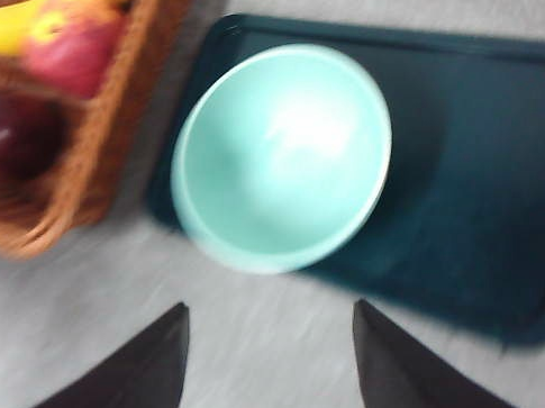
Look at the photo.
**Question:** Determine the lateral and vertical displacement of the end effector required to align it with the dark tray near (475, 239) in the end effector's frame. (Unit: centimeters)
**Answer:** right: 11 / down: 5

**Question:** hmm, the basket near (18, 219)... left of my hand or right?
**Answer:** left

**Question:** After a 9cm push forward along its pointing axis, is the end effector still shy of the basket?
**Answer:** yes

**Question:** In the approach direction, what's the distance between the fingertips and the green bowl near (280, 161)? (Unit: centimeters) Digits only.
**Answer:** 21

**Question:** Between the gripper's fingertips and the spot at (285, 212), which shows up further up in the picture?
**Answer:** the spot at (285, 212)

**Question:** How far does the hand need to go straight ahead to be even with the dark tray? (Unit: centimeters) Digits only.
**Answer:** 14

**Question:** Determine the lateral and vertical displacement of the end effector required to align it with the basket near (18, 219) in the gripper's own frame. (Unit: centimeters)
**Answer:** left: 17 / down: 7

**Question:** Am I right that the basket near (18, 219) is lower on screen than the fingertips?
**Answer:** no

